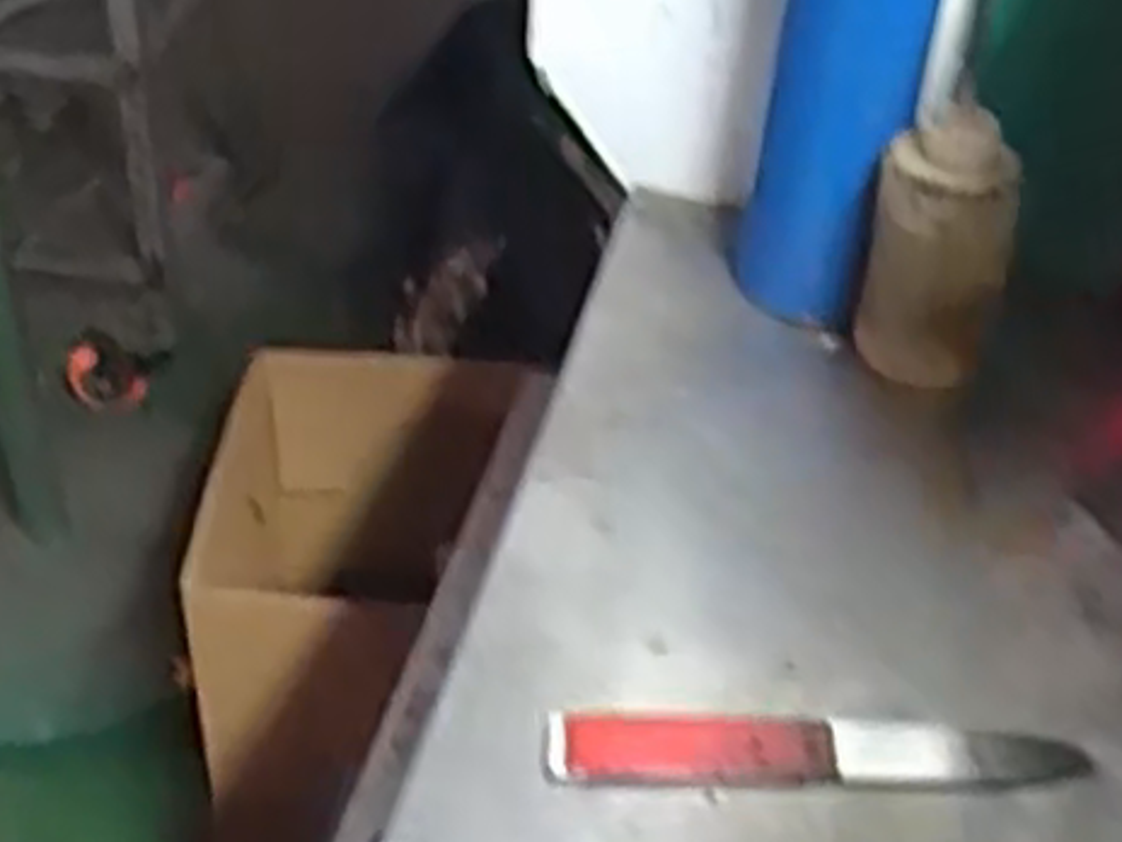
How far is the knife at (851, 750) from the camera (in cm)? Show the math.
Edges: (545, 746), (1093, 764)
Actual size parallel to the image plane ≈ 17.1 cm
Size in pixels = √((1093 - 545)² + (764 - 746)²) = 548 px
Focal length ≈ 1660 px
Depth = focal length · actual size / size in pixels = 1660 · 17.1 / 548 = 51.8 cm
